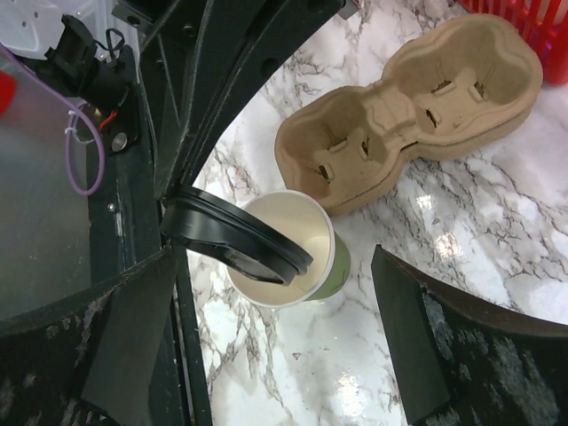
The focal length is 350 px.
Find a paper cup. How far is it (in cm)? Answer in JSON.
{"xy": [288, 210], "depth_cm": 26.7}
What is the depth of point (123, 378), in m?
0.10
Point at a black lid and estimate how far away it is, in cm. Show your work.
Position in the image: (211, 226)
Opposite edges: (166, 204), (302, 273)
Span in the image = √((302 - 166)² + (273 - 204)²) = 153 px
Actual span ≈ 7.6 cm
Distance = focal length × actual span / span in the image = 350 × 7.6 / 153 = 17.4 cm
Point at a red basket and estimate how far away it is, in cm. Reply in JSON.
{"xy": [545, 35], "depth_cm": 26.2}
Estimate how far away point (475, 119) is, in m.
0.26
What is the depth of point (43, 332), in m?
0.07
